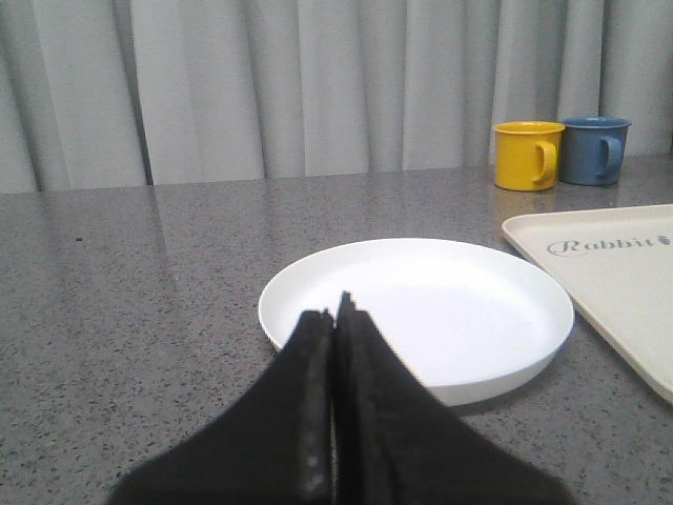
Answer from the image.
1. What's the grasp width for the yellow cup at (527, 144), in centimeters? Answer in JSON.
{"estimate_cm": 7.1}
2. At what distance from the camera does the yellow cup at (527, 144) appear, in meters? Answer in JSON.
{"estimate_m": 0.561}
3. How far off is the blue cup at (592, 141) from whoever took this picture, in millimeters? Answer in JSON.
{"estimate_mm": 571}
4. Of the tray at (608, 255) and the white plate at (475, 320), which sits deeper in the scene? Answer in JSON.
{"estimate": "tray"}
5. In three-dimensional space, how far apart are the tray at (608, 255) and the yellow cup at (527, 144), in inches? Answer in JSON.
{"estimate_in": 7.8}
